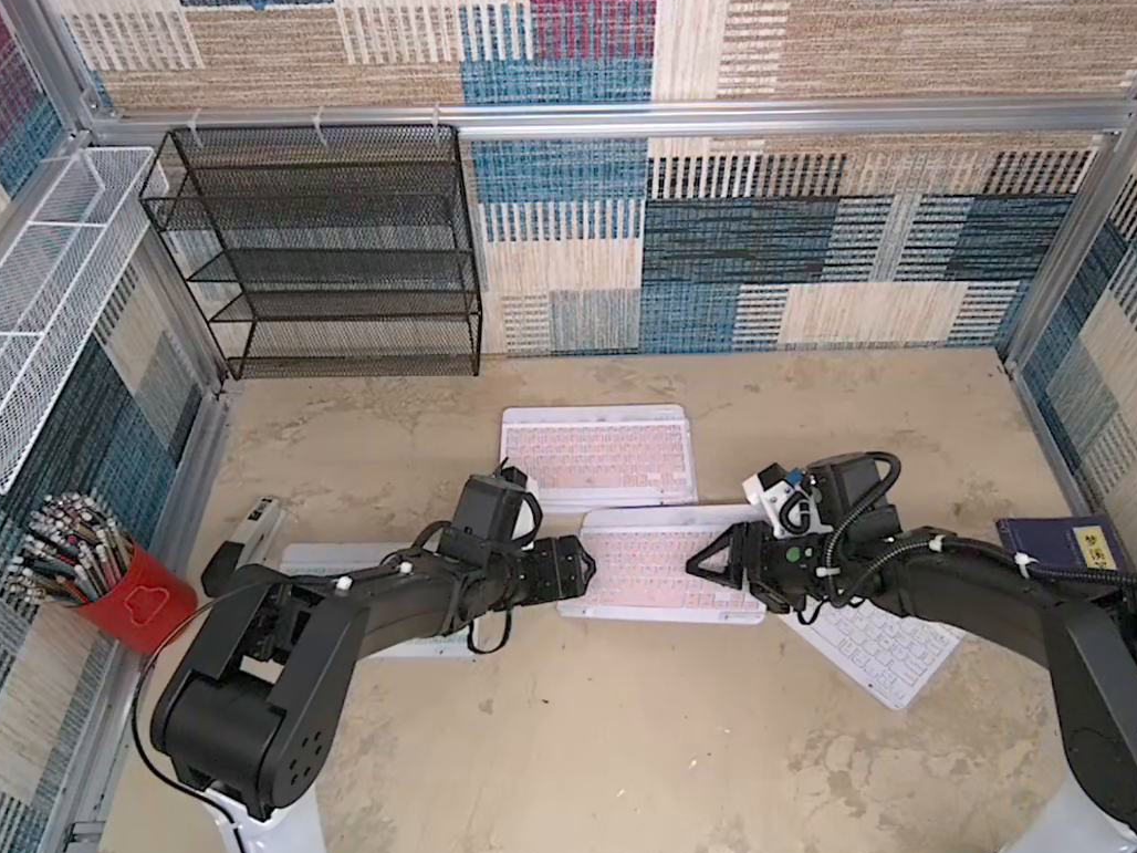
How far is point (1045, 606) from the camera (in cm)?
53.8
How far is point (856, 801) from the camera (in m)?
0.844
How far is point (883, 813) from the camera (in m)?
0.836
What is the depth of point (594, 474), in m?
1.089
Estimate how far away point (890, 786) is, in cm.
85.1
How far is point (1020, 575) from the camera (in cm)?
58.2
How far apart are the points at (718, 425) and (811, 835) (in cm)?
52.9
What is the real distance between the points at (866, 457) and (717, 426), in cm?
39.1
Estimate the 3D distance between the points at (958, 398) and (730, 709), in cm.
59.6
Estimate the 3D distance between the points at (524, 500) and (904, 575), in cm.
35.1
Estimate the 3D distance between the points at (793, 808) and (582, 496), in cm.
43.6
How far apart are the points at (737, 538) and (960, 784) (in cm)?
34.0
